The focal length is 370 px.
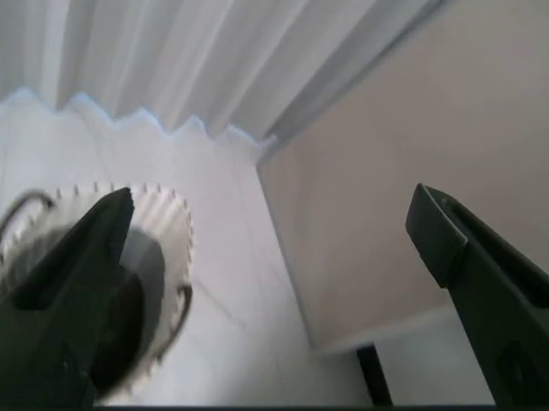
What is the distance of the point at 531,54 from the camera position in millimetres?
909

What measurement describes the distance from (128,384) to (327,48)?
114.8 cm

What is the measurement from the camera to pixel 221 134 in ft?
5.04

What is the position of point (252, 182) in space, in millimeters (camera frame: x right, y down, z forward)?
(-96, -98, 1529)

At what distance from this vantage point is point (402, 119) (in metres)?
1.14

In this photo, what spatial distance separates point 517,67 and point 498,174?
25.8cm

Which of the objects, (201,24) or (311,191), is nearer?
(201,24)

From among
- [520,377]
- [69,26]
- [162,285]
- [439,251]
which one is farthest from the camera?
[69,26]

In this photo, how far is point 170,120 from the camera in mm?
1397

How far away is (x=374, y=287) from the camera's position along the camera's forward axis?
3.801ft

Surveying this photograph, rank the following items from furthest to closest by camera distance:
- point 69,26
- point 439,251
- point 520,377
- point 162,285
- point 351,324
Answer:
point 351,324
point 69,26
point 162,285
point 439,251
point 520,377

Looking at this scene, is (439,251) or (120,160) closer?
(439,251)

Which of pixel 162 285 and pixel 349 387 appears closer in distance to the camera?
pixel 162 285

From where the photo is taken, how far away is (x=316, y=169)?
4.507 ft

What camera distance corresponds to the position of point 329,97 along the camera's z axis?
4.566ft

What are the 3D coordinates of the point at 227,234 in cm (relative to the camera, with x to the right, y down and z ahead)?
(-17.5, 10.5, 133.5)

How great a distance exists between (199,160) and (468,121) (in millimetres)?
914

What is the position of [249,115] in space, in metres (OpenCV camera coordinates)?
(-0.106, -0.376, 1.539)

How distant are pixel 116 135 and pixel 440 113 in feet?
3.48

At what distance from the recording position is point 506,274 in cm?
13.7

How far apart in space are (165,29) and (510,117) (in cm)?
97.2

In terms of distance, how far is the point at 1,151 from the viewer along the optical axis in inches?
41.46

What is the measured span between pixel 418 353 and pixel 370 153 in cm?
63.5
